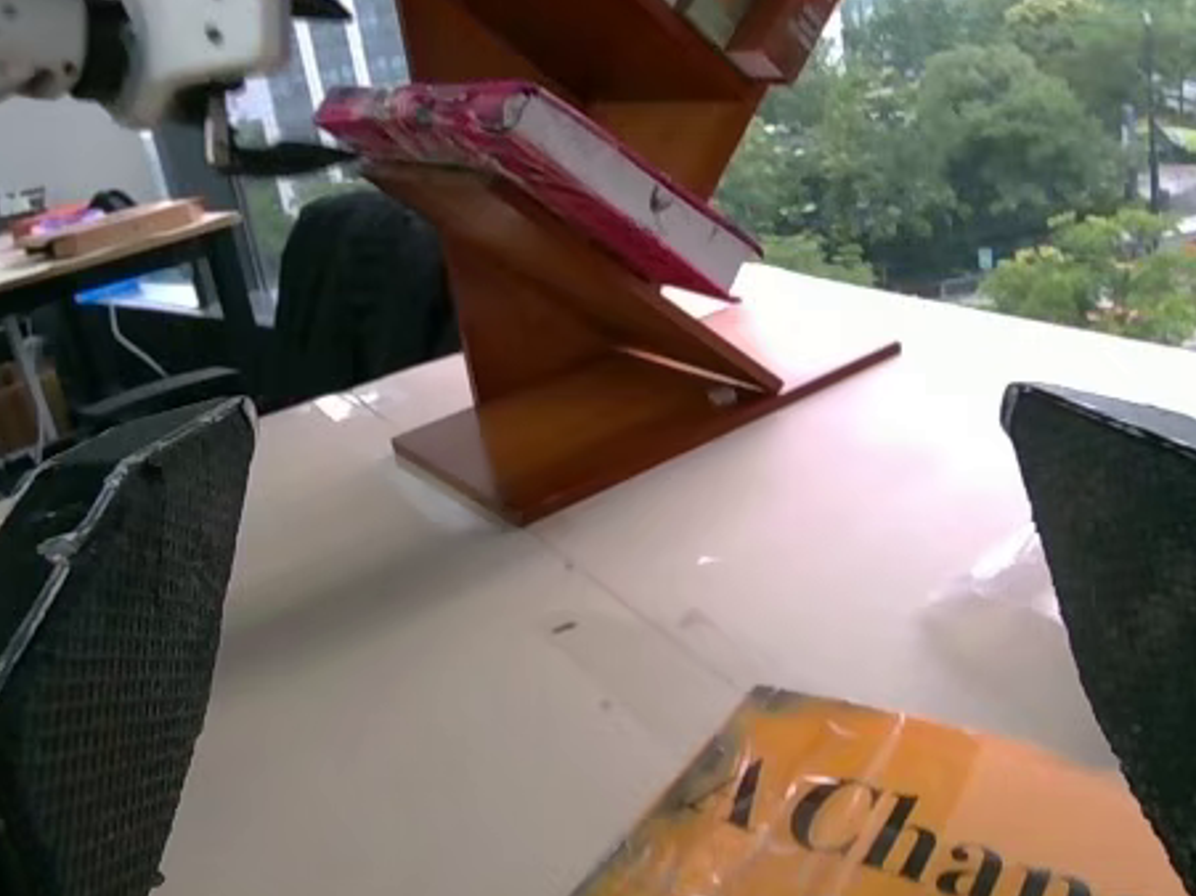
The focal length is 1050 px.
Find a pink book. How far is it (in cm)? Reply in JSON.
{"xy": [537, 173], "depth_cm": 45.7}
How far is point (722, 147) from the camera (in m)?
0.562
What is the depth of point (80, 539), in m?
0.069
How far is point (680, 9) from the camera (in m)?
0.528
